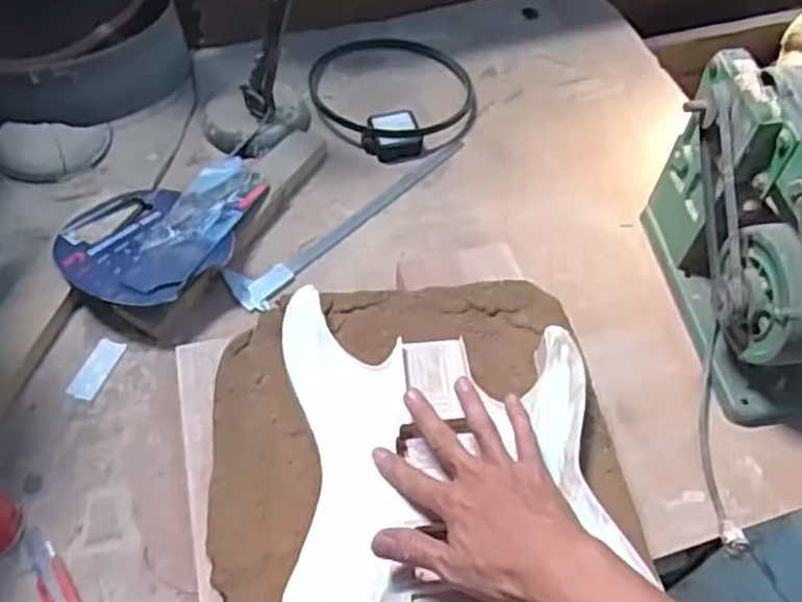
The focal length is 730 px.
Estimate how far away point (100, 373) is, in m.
0.810
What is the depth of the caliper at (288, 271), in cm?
93.3
